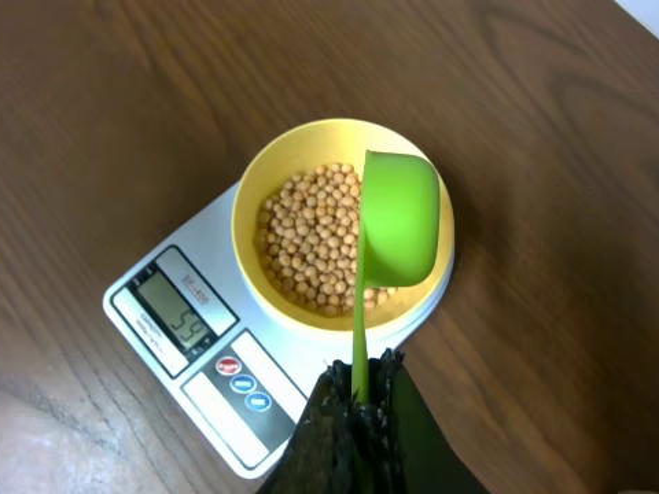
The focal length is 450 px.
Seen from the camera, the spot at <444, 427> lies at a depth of 296 mm.
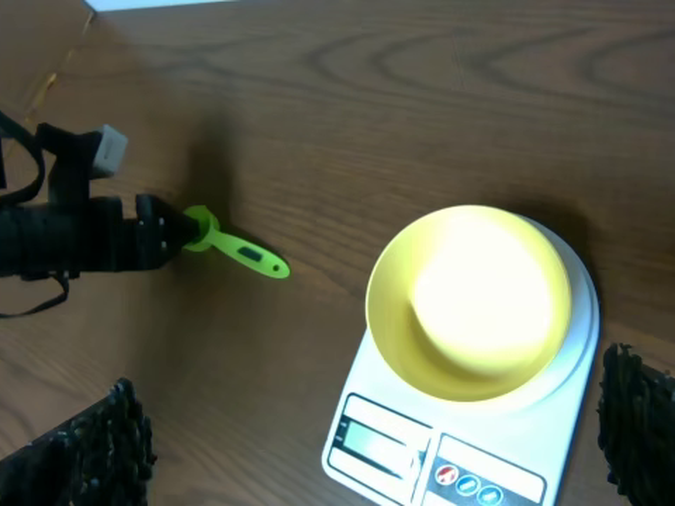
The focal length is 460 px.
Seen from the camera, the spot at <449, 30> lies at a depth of 450 mm.
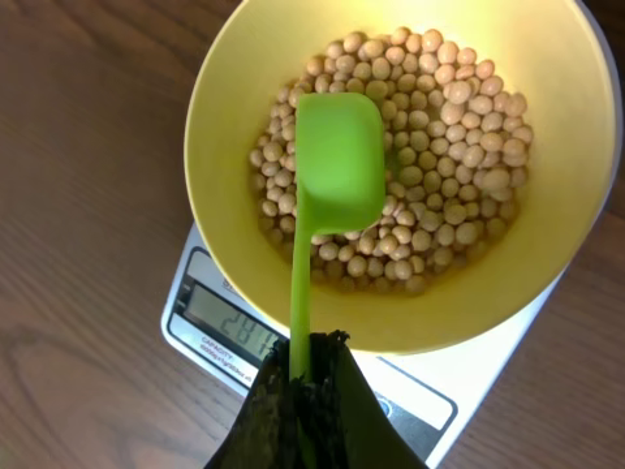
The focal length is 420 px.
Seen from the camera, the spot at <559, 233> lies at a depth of 114 mm.
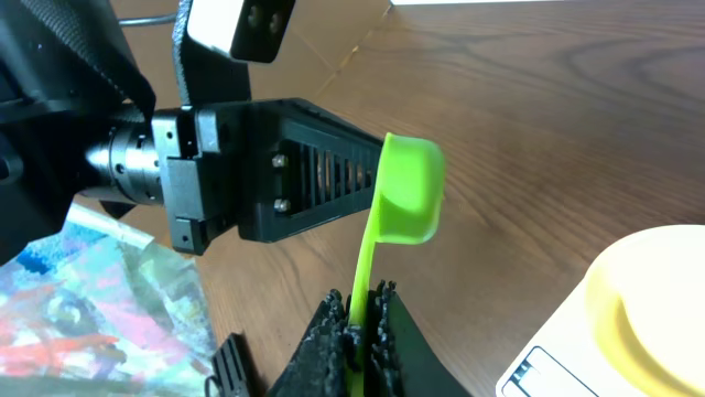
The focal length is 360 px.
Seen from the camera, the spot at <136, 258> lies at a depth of 845 mm.
